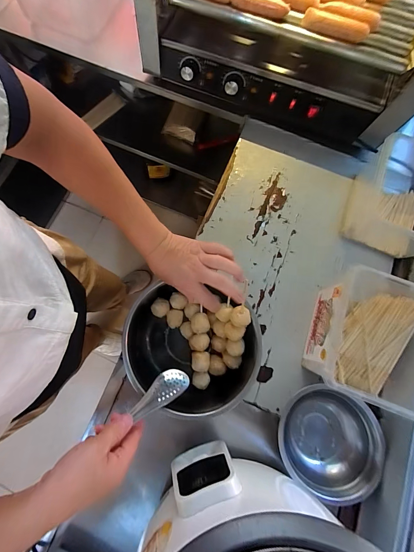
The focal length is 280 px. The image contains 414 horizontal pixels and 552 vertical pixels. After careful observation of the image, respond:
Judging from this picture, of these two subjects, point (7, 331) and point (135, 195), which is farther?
point (135, 195)

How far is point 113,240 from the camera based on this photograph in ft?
4.56

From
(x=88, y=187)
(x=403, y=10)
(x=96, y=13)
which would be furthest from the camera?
(x=96, y=13)

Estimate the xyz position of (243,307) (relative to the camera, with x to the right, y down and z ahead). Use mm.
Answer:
(54, 46, 477)

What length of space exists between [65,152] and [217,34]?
503mm

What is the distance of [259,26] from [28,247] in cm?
59.2

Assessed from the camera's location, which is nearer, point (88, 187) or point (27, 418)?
point (88, 187)

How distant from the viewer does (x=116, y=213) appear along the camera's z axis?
37.1cm

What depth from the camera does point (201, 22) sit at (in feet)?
1.75

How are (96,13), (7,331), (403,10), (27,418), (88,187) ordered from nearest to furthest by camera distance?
(7,331) → (88,187) → (27,418) → (403,10) → (96,13)

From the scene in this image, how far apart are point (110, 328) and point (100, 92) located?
41.33 inches

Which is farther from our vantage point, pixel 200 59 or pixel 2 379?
pixel 200 59

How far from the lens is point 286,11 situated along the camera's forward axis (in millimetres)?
485

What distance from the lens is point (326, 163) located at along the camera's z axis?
66.3 centimetres

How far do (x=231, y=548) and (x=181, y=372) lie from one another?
0.18 meters

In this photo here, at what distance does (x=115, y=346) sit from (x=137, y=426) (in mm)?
888

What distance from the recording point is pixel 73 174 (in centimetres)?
32.3

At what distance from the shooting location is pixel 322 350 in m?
0.50

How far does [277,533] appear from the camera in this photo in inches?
11.50

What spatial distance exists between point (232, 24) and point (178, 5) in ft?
0.38

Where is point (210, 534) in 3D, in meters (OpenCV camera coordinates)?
(-0.003, 0.239, 0.290)

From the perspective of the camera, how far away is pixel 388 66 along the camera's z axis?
1.702 feet

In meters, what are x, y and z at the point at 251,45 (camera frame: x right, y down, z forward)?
(0.093, -0.516, 0.580)
